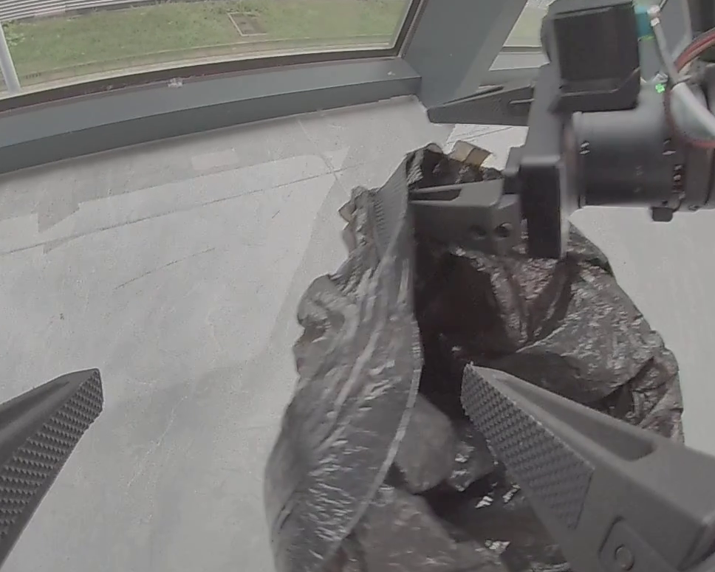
farther object (pixel column 51, row 512 | pixel column 422, row 7): pixel column 422, row 7
viewer distance to pixel column 219, row 350 (metres): 0.36
straight-line distance pixel column 289, row 200 to pixel column 340, row 52 (metres): 0.31
distance pixel column 219, row 350 to pixel column 7, row 48 (metres): 0.44
distance from camera to pixel column 7, row 48 (metres): 0.27
pixel column 340, row 52 depth from viewpoint (metres): 0.57
